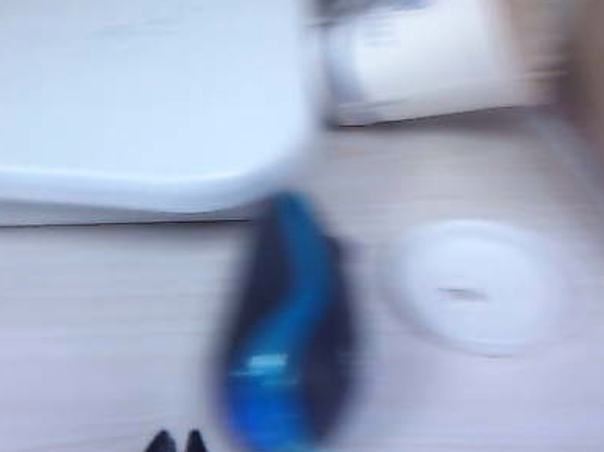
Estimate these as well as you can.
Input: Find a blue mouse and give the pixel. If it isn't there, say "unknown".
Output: (287,327)
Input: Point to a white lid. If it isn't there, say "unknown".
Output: (476,285)
